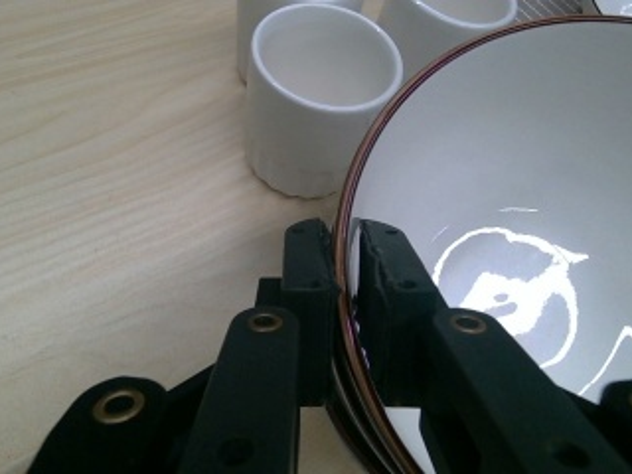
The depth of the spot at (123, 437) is 54 mm.
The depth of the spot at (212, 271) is 192 mm.
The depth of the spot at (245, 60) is 232 mm.
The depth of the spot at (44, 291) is 173 mm.
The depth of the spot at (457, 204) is 148 mm.
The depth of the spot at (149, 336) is 173 mm.
